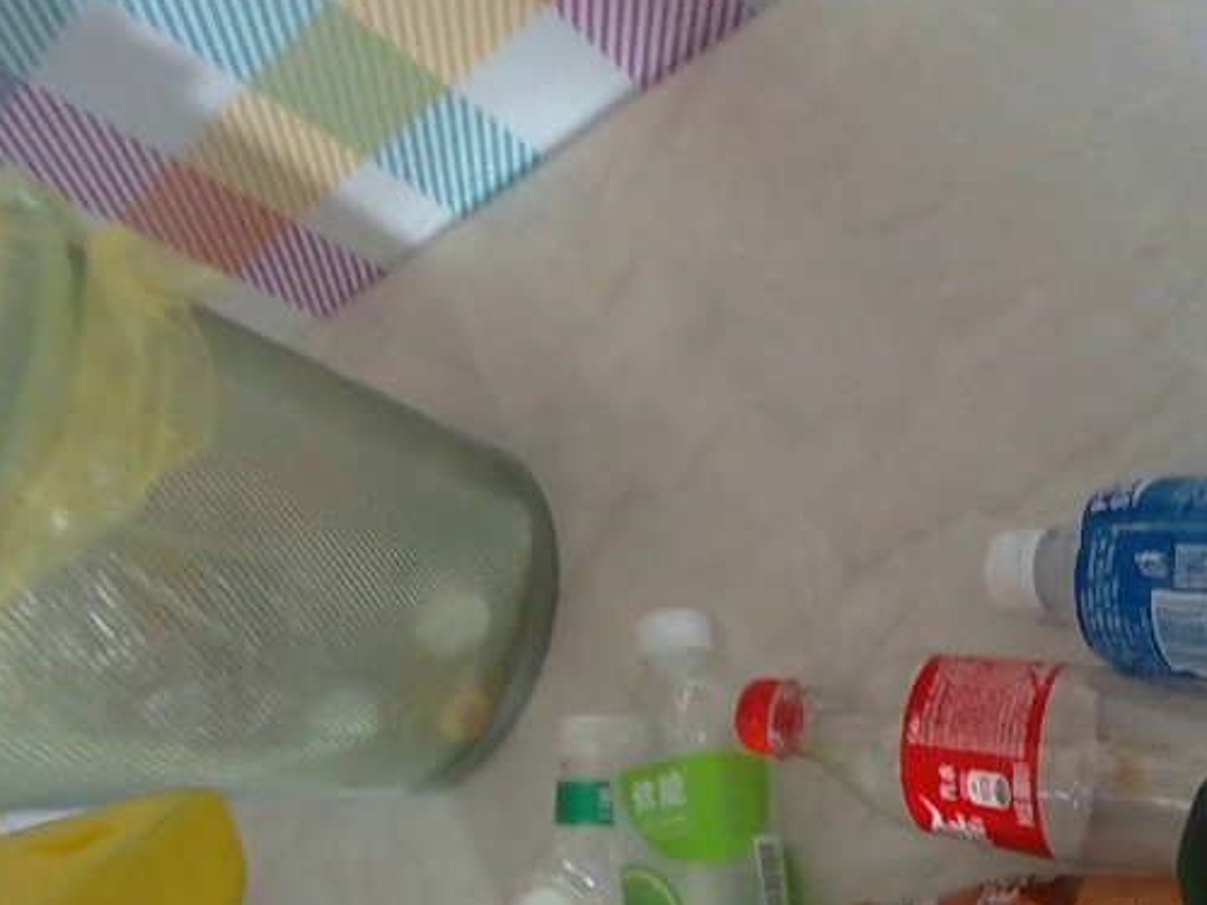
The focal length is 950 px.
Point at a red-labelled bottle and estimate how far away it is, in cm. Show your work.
Location: (1048, 761)
Edges: (1096, 863), (1115, 676)
Size in the image = sqrt((1115 - 1096)**2 + (863 - 676)**2) = 188 px
Physical size ~ 5.8 cm
Depth = focal length * physical size / size in the image = 950 * 5.8 / 188 = 29.3 cm
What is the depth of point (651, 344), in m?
0.53
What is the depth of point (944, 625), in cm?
37.8
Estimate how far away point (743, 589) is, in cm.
44.4
